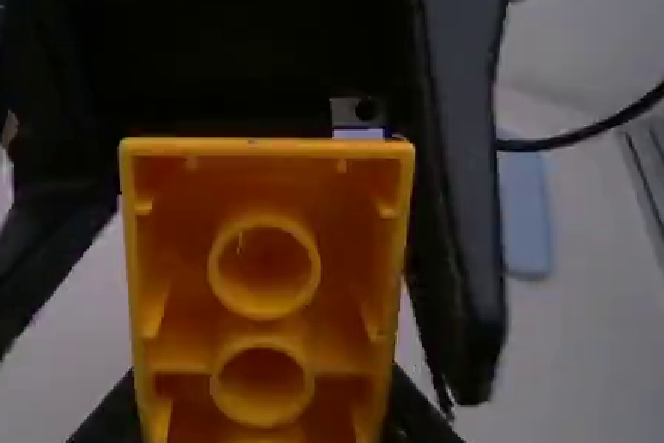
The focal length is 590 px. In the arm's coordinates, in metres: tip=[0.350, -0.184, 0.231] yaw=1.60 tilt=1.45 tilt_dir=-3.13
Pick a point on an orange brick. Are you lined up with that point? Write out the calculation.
Orange brick: pixel (263, 331)
Spot straight below the gripper: (263, 391)
Offset right in the picture ≈ -0.002 m
Offset up in the picture ≈ -0.011 m, ignoring height (the point only appears above the landing spot because of the viewpoint)
Picture right, in the arm's axes = (cos(yaw), sin(yaw)) = (cos(1.60), sin(1.60)) = (-0.029, 1.000)
Picture up, in the arm's axes = (-sin(yaw), cos(yaw)) = (-1.000, -0.029)
Move = offset right × picture right + offset up × picture up = -0.002 × (-0.029, 1.000) + (-0.011) × (-1.000, -0.029) = (0.011, -0.002) m
Goal = tip + move = (0.350, -0.184) + (0.011, -0.002) = (0.361, -0.186) m
Distance to move = √(0.011² + (-0.002)²) = 0.011 m
Lined up (within 0.02 m)? 0.011 < 0.02, so yes
